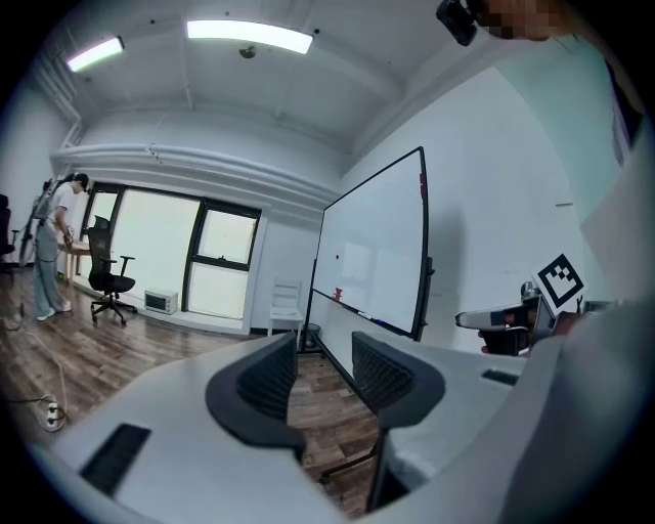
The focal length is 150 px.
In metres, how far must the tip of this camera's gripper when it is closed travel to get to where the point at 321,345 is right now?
2.026

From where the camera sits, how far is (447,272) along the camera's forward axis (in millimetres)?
730

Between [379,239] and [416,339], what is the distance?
1.772 ft

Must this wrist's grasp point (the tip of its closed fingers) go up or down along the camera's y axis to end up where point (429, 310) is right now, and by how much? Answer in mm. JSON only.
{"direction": "down", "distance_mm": 249}

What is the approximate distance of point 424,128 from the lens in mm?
942

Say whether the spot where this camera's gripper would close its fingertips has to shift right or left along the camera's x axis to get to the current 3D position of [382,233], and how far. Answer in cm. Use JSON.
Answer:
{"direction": "right", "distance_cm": 30.1}

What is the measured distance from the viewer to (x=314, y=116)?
1937 mm

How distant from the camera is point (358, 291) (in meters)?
0.940

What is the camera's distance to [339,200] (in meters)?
1.439

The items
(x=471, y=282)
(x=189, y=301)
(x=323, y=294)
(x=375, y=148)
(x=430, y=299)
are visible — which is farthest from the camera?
(x=189, y=301)

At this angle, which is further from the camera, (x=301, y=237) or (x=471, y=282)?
(x=301, y=237)

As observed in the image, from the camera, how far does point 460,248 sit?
0.684 meters

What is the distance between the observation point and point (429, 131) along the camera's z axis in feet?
2.947

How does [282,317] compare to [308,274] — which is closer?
[282,317]

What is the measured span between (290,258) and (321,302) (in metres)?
0.771

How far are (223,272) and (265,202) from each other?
120.0 cm

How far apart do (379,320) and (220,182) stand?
2446 mm

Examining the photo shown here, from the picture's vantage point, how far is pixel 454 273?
69.0 cm

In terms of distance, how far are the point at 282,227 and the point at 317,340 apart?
1.629 metres

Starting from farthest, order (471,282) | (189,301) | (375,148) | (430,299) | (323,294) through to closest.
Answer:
(189,301), (375,148), (323,294), (430,299), (471,282)

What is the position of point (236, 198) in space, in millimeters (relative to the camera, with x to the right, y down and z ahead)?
(-1252, -845, 1891)

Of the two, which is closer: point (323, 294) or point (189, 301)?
point (323, 294)

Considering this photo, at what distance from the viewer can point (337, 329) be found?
5.486ft

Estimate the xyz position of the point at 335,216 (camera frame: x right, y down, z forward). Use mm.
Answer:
(75, -406, 1447)

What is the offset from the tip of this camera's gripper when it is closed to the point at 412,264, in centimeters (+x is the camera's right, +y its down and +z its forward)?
(36.5, -2.8, 51.5)

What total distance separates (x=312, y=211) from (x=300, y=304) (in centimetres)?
141.0

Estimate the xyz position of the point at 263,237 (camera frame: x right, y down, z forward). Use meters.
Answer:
(-0.865, -0.285, 2.005)
